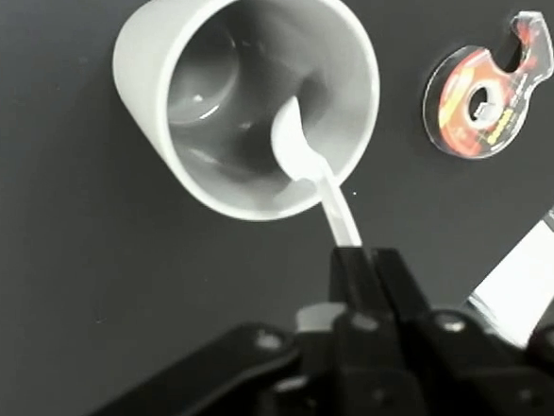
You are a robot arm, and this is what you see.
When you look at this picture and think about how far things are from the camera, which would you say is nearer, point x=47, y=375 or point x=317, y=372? Point x=317, y=372 is closest.
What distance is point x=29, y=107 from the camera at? About 0.335 m.
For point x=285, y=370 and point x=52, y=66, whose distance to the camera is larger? Point x=52, y=66, I'd say.
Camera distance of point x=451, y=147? Somewhere near 0.422 m.
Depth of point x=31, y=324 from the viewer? 0.369 m, roughly.
